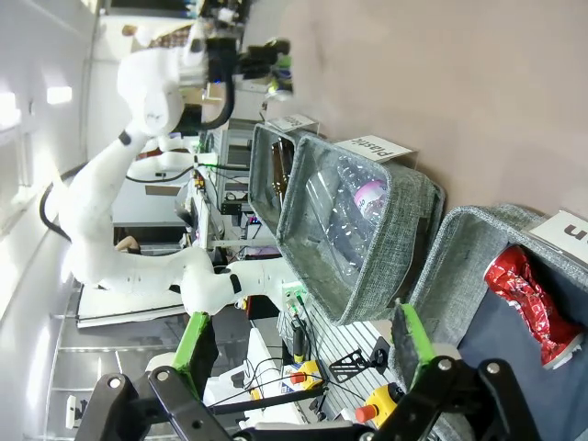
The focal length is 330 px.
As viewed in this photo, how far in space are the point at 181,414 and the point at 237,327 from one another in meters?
4.07

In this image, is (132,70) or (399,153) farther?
(132,70)

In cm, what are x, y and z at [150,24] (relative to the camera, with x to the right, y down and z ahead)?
(-223.7, -314.2, 418.3)

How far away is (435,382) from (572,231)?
24.0 centimetres

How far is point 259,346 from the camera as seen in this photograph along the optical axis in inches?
47.13

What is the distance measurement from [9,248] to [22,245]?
0.963 ft

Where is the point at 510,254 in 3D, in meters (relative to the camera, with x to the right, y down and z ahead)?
(0.202, 0.026, 0.266)

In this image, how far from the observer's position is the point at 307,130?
0.70 meters

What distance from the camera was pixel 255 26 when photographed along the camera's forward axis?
149.11 inches

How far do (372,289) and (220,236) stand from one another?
89.36 inches

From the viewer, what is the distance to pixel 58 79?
3.01 m

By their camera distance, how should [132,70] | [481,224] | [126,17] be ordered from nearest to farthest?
1. [481,224]
2. [132,70]
3. [126,17]

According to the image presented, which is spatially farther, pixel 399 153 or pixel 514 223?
pixel 399 153

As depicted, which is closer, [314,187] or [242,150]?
[314,187]

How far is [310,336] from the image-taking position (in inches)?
40.47

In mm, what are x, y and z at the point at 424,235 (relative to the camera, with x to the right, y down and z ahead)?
(166, 11, 405)

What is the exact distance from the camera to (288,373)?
3.398 feet

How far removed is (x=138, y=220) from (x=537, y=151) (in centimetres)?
563.1

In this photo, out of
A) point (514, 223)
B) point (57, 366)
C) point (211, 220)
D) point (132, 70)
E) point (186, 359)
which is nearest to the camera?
point (186, 359)

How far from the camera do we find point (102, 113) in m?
4.55

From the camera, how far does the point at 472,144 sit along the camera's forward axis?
35.3cm

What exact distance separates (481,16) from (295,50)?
0.57 metres

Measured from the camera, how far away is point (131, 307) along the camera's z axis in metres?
3.44
